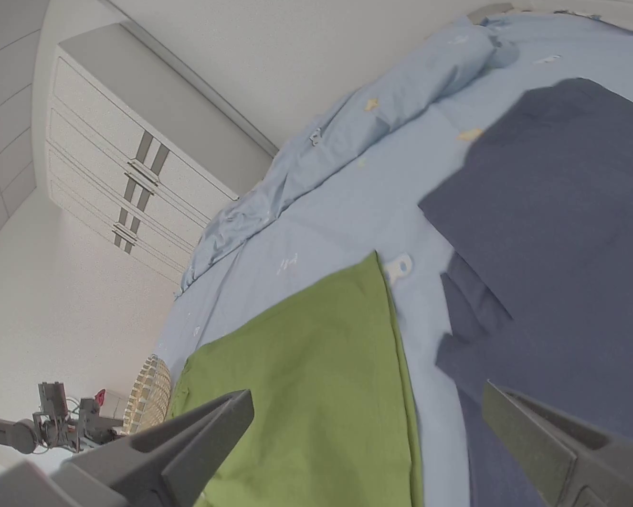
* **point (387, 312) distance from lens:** 20.1 cm.
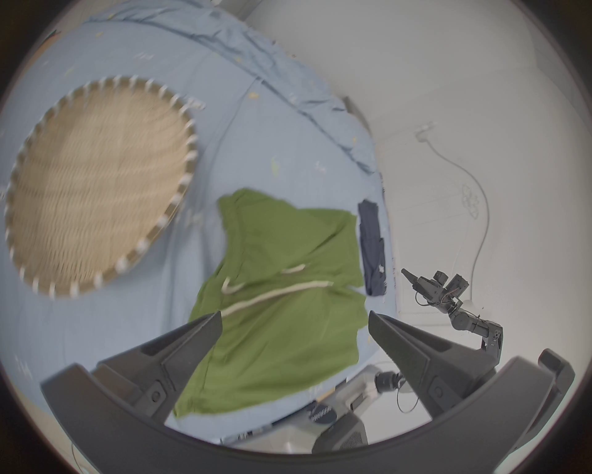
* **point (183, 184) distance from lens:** 14.6 cm.
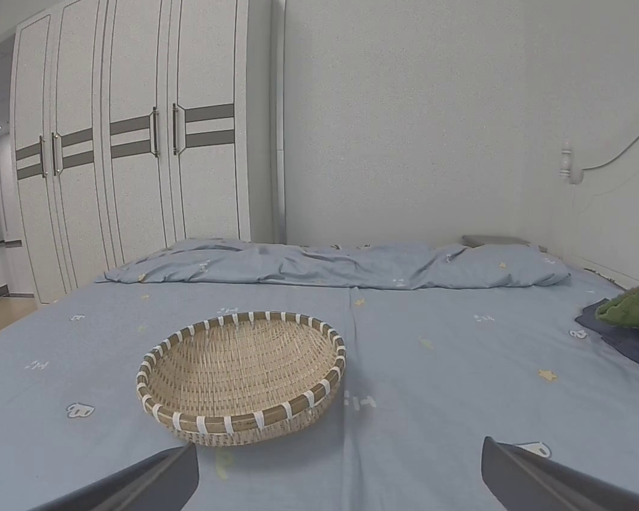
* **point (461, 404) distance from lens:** 37.2 cm.
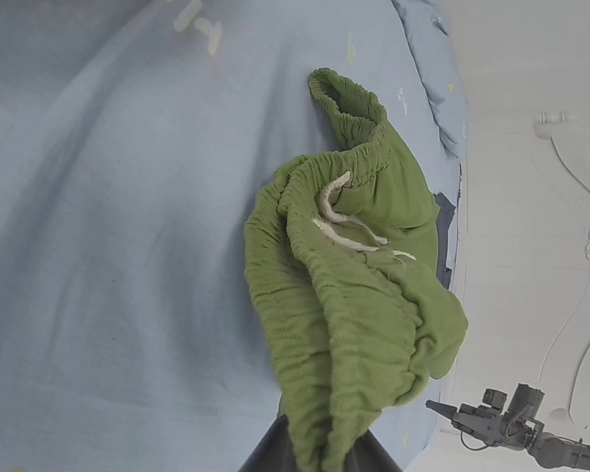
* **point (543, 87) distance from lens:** 114.8 cm.
